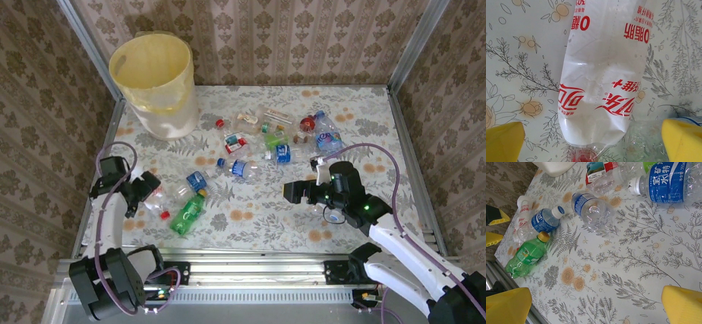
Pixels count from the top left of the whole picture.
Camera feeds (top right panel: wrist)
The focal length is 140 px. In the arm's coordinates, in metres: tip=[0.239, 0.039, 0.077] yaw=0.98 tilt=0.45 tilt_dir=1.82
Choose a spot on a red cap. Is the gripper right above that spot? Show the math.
Red cap: at (582, 156)
Spot straight below the gripper: (580, 111)
Error right in the picture: about 0.009 m
Error up in the picture: about -0.073 m
Picture right, in the arm's axes = (cos(yaw), sin(yaw)) = (cos(0.98), sin(0.98)) = (0.557, 0.830)
Picture up, in the arm's axes = (-sin(yaw), cos(yaw)) = (-0.830, 0.557)
Move = error right * picture right + error up * picture up = 0.009 * (0.557, 0.830) + (-0.073) * (-0.830, 0.557) = (0.066, -0.033) m
Target = tip + move = (0.239, 0.039) + (0.066, -0.033) = (0.305, 0.006) m
Distance to move = sqrt(0.066^2 + (-0.033)^2) = 0.074 m
Lined up (within 0.02 m)? 0.074 >= 0.02, so no
